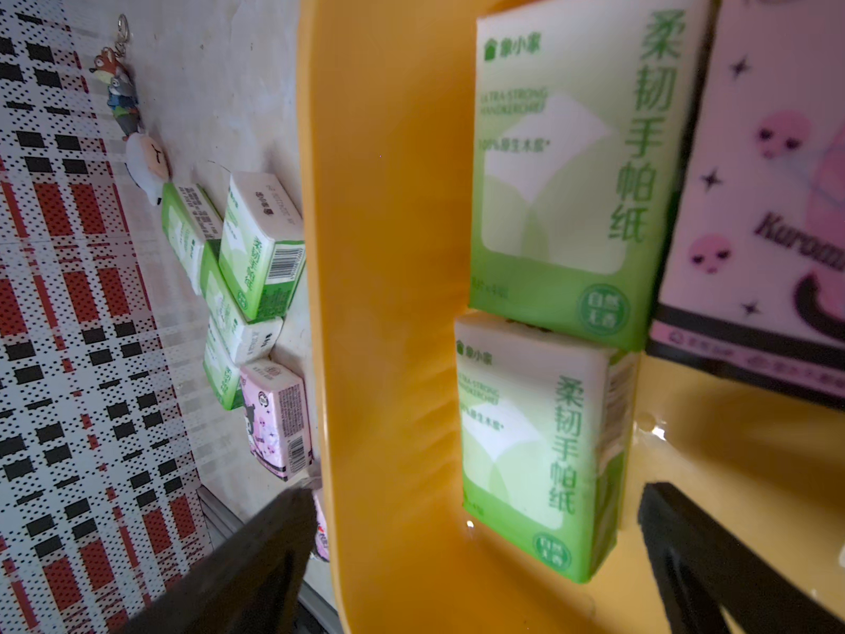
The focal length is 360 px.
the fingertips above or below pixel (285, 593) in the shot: above
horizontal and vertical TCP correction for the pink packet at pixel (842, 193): right by 0.060 m, then up by 0.078 m
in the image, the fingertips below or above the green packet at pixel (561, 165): below
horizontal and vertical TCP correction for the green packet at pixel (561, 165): right by 0.021 m, then up by 0.080 m
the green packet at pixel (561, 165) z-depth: 0.084 m
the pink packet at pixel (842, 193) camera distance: 0.058 m
